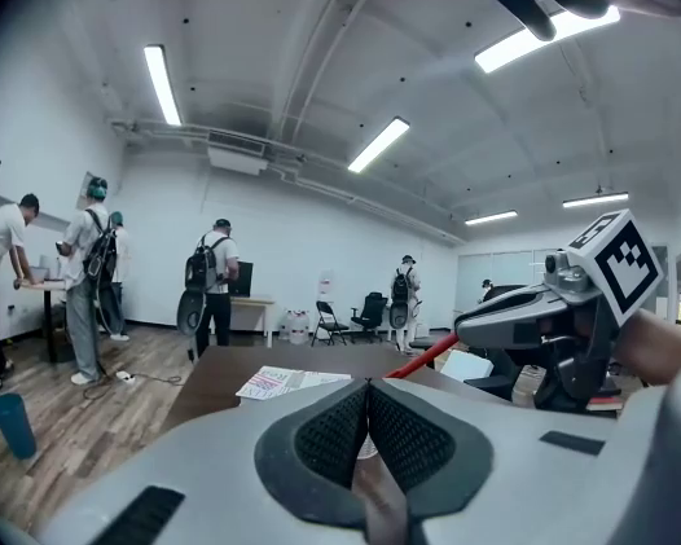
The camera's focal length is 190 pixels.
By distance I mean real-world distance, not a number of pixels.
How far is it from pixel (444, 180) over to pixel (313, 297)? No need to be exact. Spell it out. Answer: three hundred eighty-nine centimetres
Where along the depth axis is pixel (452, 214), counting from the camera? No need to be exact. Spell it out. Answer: four hundred nine centimetres
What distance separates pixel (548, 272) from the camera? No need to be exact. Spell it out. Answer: fourteen centimetres
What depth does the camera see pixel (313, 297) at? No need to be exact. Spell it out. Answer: three hundred seventy-one centimetres
